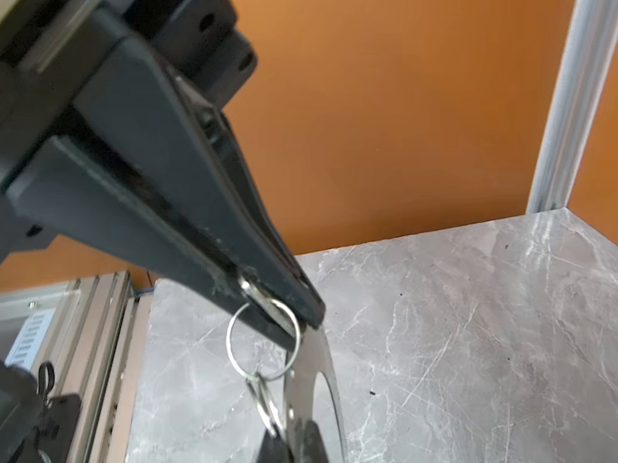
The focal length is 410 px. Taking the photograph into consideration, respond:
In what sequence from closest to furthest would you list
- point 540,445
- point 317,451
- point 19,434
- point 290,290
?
point 317,451 < point 290,290 < point 19,434 < point 540,445

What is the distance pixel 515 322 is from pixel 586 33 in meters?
0.40

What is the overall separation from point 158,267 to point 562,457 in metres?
0.45

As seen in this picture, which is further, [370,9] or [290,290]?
[370,9]

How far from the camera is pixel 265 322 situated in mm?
108

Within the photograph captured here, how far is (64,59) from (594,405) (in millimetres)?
536

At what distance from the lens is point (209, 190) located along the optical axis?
97 mm

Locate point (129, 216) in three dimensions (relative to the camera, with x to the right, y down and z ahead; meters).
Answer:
(-0.043, -0.003, 0.095)

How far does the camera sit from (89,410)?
46.7 centimetres

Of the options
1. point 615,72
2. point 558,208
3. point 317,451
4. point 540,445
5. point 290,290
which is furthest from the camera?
point 558,208

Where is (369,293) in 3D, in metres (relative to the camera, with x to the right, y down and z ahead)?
(0.082, 0.080, 0.585)

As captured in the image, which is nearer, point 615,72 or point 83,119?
point 83,119

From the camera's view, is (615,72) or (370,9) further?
(615,72)

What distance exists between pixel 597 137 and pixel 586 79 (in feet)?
0.28

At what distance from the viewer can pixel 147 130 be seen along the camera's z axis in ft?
0.30

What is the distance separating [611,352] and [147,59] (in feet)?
1.90

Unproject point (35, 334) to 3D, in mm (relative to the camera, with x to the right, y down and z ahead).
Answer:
(-377, 131, 551)

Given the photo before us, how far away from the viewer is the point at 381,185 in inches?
26.12

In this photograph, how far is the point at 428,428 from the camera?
430 mm

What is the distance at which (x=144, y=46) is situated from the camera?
88 mm

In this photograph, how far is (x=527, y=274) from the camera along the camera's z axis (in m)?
0.60

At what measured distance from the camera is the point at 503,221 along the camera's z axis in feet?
2.31

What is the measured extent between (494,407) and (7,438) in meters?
0.45
